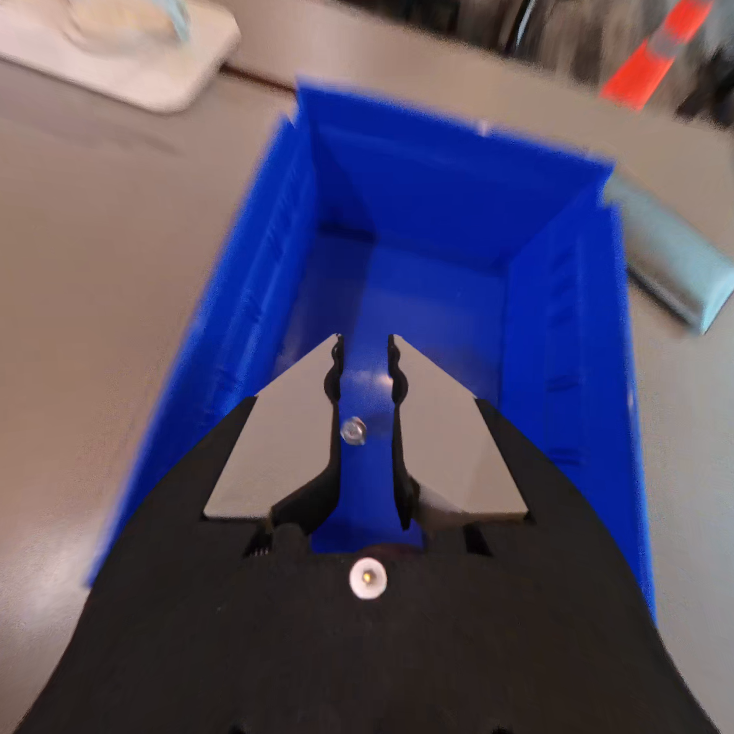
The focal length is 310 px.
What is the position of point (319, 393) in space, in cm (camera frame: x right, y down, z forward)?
(-1.5, 0.8, 9.6)

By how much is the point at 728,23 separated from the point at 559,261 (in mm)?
3692

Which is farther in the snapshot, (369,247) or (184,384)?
(369,247)

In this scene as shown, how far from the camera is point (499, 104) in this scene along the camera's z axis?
0.37 metres

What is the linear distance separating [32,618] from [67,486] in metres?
0.07

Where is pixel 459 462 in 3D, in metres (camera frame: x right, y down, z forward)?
(0.022, 0.023, 0.074)

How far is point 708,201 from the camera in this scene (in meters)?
0.36

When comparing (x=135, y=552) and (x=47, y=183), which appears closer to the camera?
(x=135, y=552)

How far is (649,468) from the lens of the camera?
0.25m

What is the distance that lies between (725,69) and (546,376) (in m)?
3.11

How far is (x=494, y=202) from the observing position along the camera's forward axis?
0.785 ft

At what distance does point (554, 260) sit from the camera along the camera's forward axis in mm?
230

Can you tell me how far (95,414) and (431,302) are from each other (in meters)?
0.27

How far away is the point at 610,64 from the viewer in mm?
1763

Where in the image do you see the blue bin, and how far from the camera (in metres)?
[568,357], 0.195 metres

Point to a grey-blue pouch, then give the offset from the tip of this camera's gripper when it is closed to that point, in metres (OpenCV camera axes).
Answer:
[667, 254], offset (0.306, -0.100, 0.161)

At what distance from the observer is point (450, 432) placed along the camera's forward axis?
0.08 m

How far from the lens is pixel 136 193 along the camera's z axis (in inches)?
10.82

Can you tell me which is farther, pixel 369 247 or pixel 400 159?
pixel 369 247
